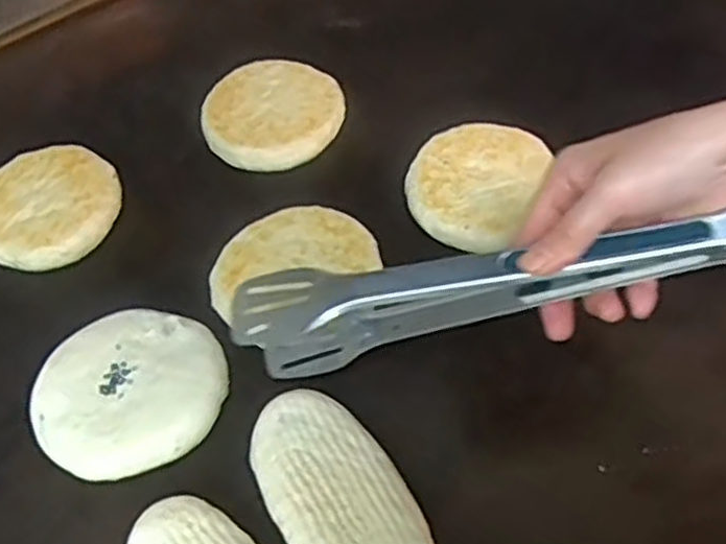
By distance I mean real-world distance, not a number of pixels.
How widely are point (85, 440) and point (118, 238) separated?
177 millimetres

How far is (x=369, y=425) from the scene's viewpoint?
472mm

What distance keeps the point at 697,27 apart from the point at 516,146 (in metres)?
0.26

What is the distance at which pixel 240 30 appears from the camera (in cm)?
73.9

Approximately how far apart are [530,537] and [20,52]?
609 mm

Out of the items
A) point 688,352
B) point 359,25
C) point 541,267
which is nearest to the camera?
point 541,267

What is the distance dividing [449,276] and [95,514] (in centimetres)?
24.5

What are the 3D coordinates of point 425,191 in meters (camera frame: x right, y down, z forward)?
(0.045, -0.057, 0.572)

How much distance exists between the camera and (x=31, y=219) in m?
0.57

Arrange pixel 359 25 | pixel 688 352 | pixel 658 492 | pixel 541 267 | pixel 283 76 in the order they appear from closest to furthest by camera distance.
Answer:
pixel 541 267 < pixel 658 492 < pixel 688 352 < pixel 283 76 < pixel 359 25

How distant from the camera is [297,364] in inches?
19.25

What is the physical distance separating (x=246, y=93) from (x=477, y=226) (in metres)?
0.23

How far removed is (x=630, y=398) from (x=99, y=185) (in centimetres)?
39.3

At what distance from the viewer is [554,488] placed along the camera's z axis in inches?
17.84

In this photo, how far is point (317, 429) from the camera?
0.46 meters

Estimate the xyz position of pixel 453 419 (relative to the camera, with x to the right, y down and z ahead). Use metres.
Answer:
(0.054, 0.088, 0.477)

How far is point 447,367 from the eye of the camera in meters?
0.50

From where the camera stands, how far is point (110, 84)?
2.304 feet

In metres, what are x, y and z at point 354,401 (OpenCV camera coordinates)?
(-0.005, 0.078, 0.481)

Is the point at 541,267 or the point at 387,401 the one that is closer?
the point at 541,267

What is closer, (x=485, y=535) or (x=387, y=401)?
(x=485, y=535)

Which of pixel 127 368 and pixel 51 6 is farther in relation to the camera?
pixel 51 6

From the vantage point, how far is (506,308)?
1.478 feet
